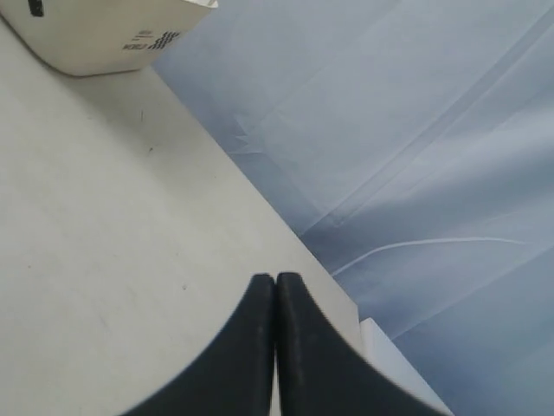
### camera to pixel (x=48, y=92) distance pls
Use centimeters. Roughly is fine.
42 cm

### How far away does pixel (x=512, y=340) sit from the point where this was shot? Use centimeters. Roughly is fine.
80 cm

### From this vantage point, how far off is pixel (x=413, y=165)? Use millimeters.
747 mm

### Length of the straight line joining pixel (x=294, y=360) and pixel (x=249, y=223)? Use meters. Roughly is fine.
0.53 m

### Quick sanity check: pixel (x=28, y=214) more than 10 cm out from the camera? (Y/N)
Y

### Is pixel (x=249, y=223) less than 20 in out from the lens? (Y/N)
N

